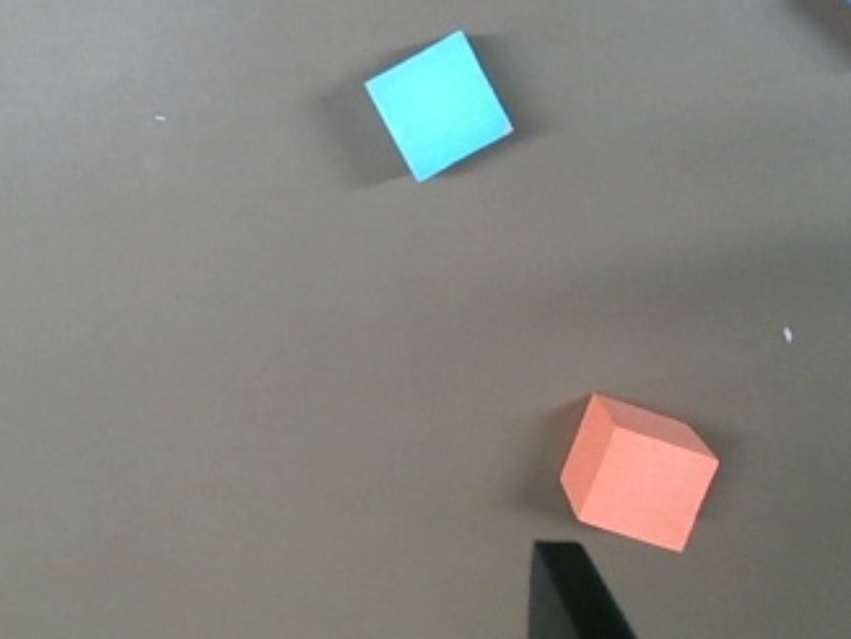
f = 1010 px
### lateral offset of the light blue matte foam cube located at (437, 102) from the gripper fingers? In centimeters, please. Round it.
right: 8

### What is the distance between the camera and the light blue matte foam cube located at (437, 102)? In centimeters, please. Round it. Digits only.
54

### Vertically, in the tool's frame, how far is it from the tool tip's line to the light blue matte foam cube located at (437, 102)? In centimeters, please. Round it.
up: 9

